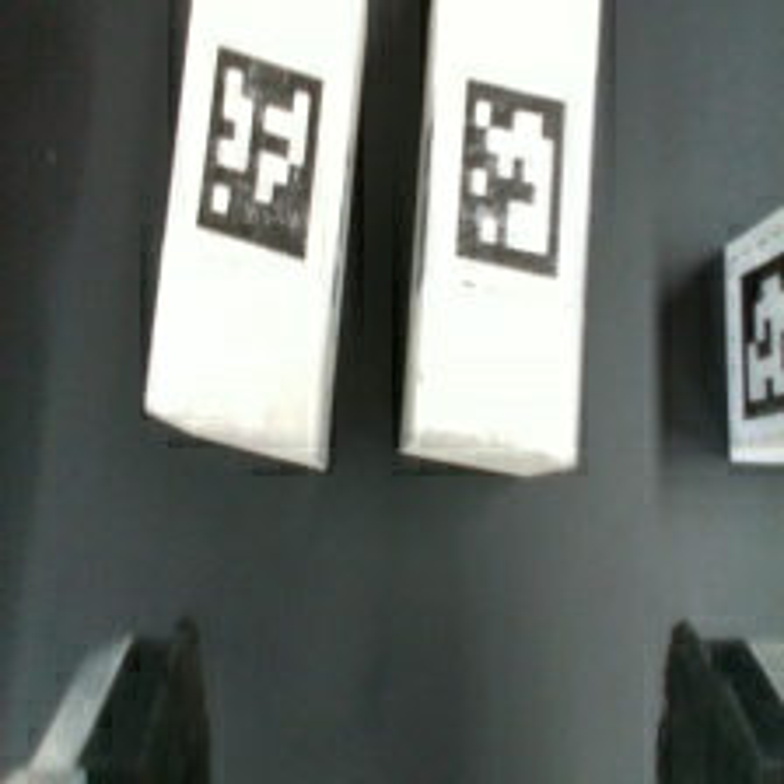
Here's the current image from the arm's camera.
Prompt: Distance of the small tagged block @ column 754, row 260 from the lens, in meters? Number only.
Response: 0.128

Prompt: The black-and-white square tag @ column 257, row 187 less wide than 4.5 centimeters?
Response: Yes

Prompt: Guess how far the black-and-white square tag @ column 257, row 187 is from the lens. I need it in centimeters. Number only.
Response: 10.0

